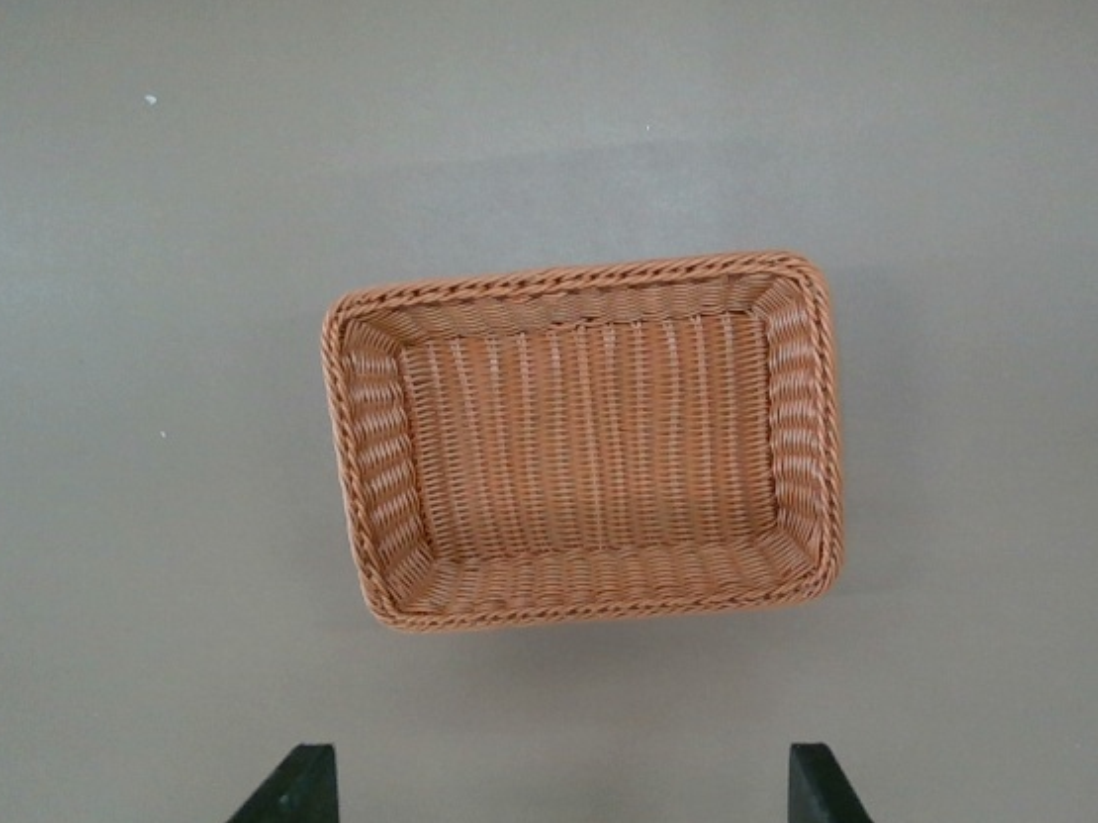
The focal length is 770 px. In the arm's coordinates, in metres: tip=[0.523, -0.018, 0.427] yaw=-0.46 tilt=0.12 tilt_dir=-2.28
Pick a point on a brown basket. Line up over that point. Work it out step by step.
Brown basket: at (604, 442)
Spot straight below the gripper: (616, 440)
Error right in the image ~ -0.009 m
Error up in the image ~ -0.001 m
Image right, in the arm's axes = (cos(yaw), sin(yaw)) = (cos(-0.46), sin(-0.46)) = (0.896, -0.444)
Image up, in the arm's axes = (-sin(yaw), cos(yaw)) = (0.444, 0.896)
Move = error right * image right + error up * image up = -0.009 * (0.896, -0.444) + (-0.001) * (0.444, 0.896) = (-0.009, 0.003) m
New position = tip + move = (0.523, -0.018) + (-0.009, 0.003) = (0.514, -0.015) m
Length of the move = sqrt((-0.009)**2 + 0.003**2) = 0.009 m
Lined up already (within 0.02 m)? 0.009 < 0.02, so yes
